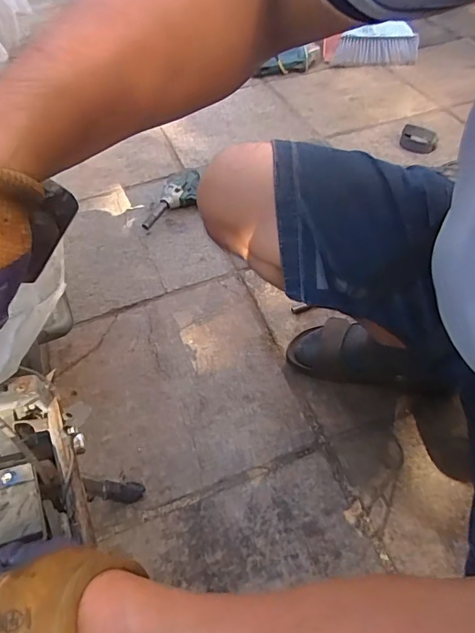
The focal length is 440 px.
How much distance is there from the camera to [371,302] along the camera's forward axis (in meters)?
0.513

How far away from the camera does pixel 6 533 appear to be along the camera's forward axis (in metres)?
0.388

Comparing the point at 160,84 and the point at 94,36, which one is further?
the point at 160,84

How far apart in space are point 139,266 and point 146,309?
123mm

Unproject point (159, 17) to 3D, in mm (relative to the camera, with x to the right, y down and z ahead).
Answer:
(-43, -166, 247)

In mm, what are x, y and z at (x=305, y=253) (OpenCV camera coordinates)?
(76, -71, 497)

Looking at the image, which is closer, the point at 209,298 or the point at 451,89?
the point at 209,298

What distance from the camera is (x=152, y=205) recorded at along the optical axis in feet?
3.663

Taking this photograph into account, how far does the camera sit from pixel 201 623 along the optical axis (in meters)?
0.252

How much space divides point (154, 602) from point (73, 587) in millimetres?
56

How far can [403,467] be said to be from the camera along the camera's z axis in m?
0.667

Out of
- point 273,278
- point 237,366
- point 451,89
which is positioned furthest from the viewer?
point 451,89

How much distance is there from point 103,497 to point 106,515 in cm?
3.9

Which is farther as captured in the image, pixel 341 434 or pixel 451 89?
pixel 451 89

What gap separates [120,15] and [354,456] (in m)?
0.633

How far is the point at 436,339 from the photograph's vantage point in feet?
1.593

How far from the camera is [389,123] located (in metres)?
1.331

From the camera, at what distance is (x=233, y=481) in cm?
67.4

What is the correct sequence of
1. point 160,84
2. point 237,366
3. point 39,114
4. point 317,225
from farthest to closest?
point 237,366
point 317,225
point 160,84
point 39,114

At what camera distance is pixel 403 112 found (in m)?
1.350

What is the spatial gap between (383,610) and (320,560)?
16.06 inches

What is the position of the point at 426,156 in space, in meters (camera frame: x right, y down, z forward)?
(0.508, -0.432, 1.194)

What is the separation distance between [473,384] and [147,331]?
0.594 m
